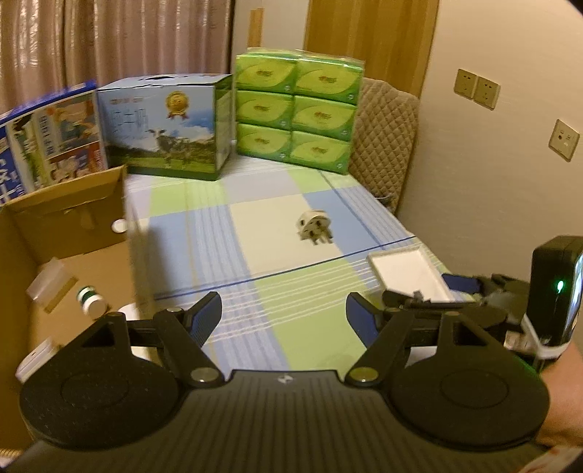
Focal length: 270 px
Operator: how wide would u say the white three-pin plug adapter seen at (314, 229) is
Give it in centimetres.
Robot: 5.3 cm
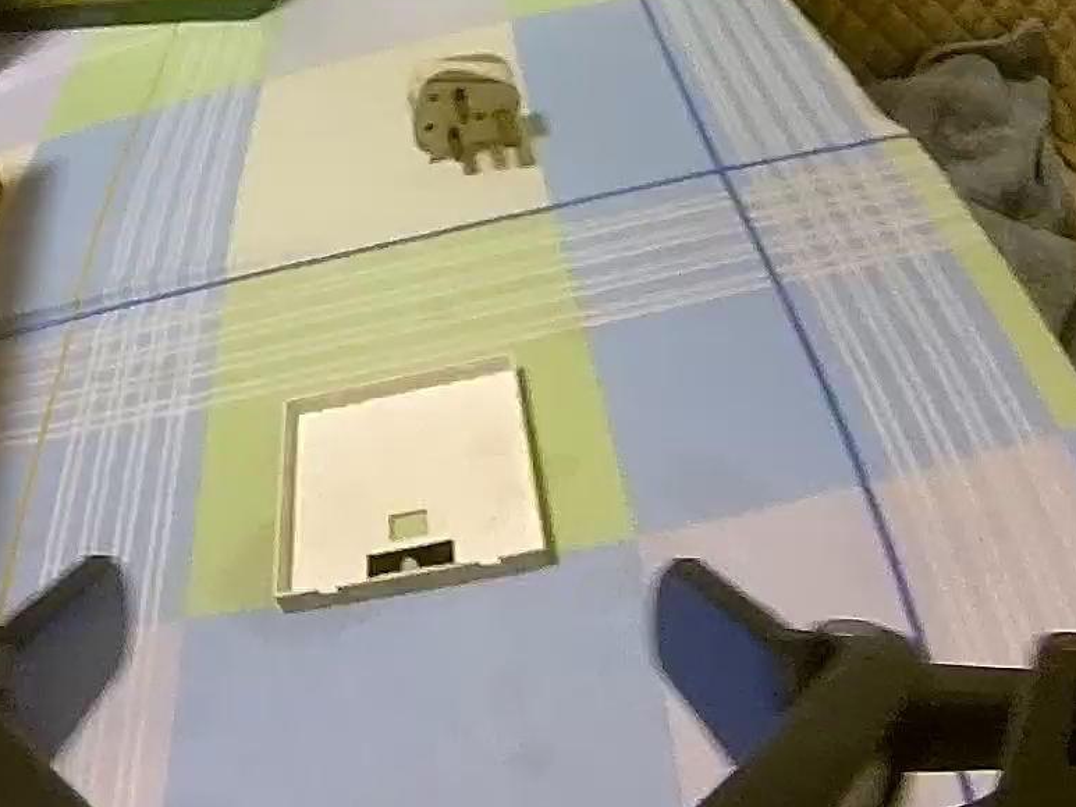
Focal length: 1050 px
Operator: how wide would u say the white plug adapter seen at (472, 121) is
Give it in centimetres.
Robot: 5.2 cm
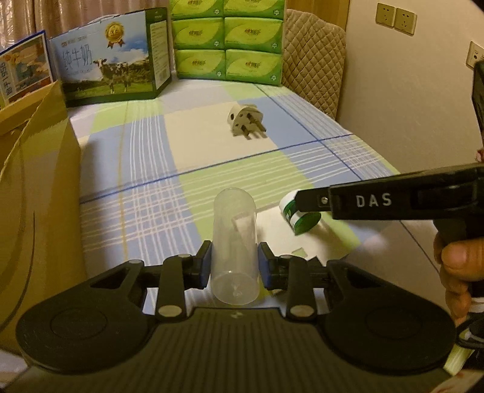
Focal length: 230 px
Operator: how wide would u say the grey plug adapter seen at (246, 119) is
Give it in centimetres.
Robot: 5.5 cm
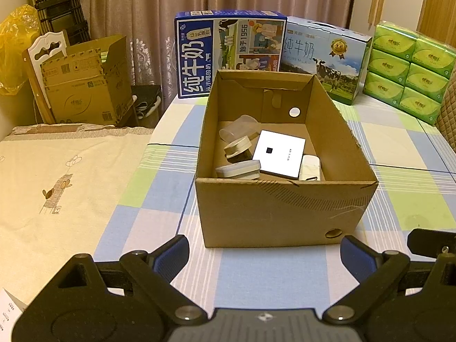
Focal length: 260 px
Operator: how wide would u say the flat white square box seen at (280, 153) is
Give it in centimetres.
Robot: 8.9 cm
